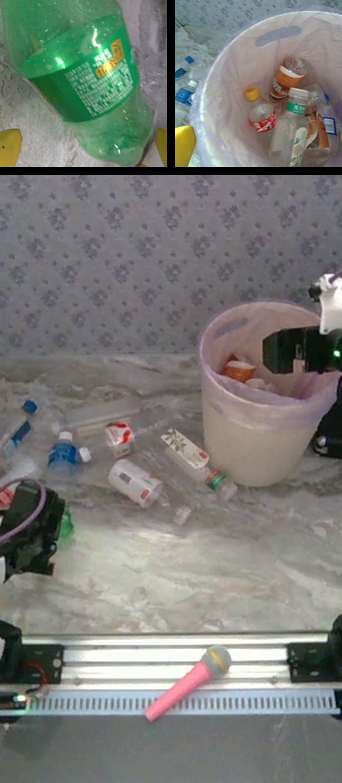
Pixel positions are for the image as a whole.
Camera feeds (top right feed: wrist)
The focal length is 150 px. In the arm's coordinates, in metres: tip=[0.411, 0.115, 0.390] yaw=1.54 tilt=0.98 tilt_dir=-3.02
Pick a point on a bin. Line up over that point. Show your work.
Bin: pixel (221, 99)
Going straight down, the gripper lands at: (294, 151)
Error right in the image ≈ -0.095 m
Error up in the image ≈ 0.067 m
Image right, in the arm's axes = (cos(yaw), sin(yaw)) = (cos(1.54), sin(1.54)) = (0.031, 1.000)
Image up, in the arm's axes = (-sin(yaw), cos(yaw)) = (-1.000, 0.031)
Move = error right × image right + error up × image up = -0.095 × (0.031, 1.000) + 0.067 × (-1.000, 0.031) = (-0.070, -0.093) m
New position = tip + move = (0.411, 0.115) + (-0.070, -0.093) = (0.341, 0.022) m
Length of the move = √((-0.070)² + (-0.093)²) = 0.116 m
Lined up to begin with (within 0.02 m)? 0.116 ≥ 0.02, so no
